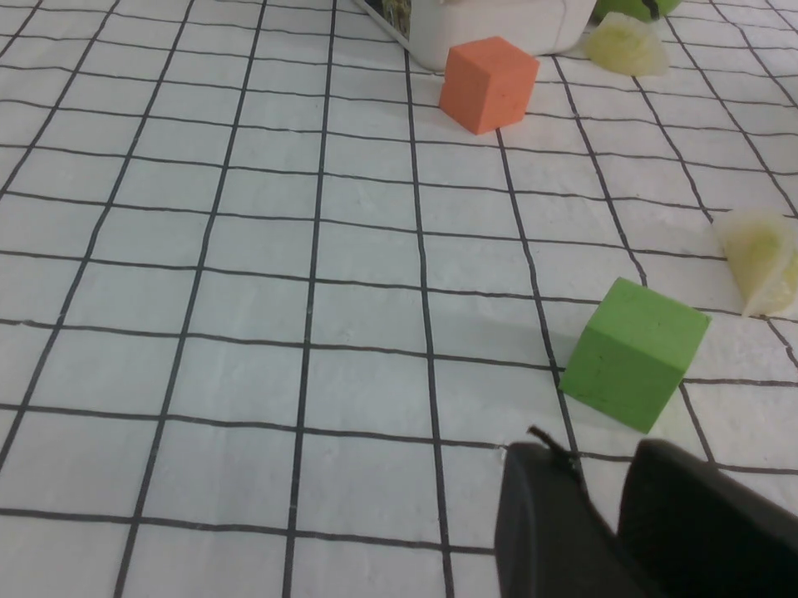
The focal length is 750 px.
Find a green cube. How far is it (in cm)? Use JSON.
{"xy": [641, 337], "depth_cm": 25.5}
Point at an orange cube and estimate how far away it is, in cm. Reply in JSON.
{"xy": [490, 73], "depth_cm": 38.6}
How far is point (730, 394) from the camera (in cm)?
28.5
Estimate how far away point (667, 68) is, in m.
0.483
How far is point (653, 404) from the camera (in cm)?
26.0
